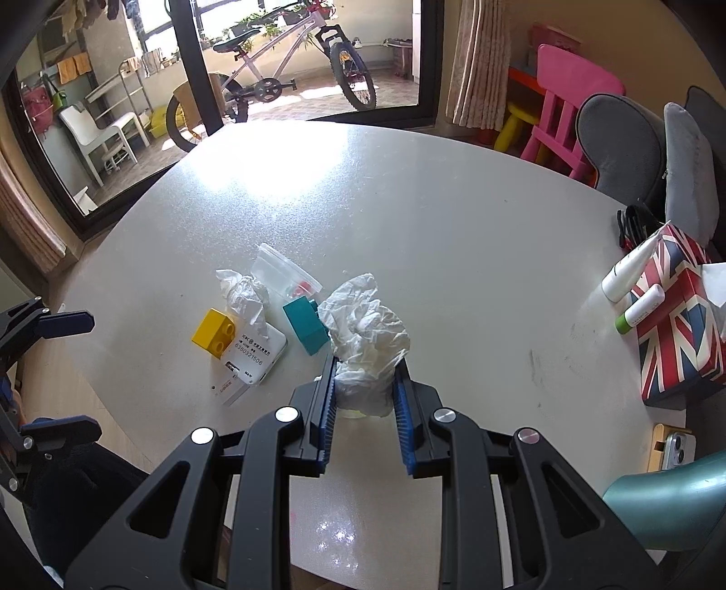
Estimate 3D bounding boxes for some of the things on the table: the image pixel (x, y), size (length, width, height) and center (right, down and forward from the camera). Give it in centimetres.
yellow toy block: [216, 331], [3.1, 2.5, 3.2], [-11.4, 3.5, 20.3] cm

